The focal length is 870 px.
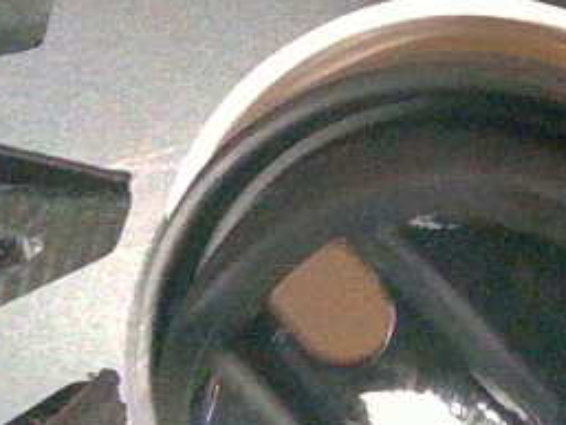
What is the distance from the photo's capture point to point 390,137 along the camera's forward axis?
3.35 inches

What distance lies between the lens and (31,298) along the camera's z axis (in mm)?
275

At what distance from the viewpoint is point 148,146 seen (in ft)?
0.826

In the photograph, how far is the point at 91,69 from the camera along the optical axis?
9.88 inches

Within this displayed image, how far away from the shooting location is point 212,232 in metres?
0.096

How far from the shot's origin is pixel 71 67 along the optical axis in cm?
25.3

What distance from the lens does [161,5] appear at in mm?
240
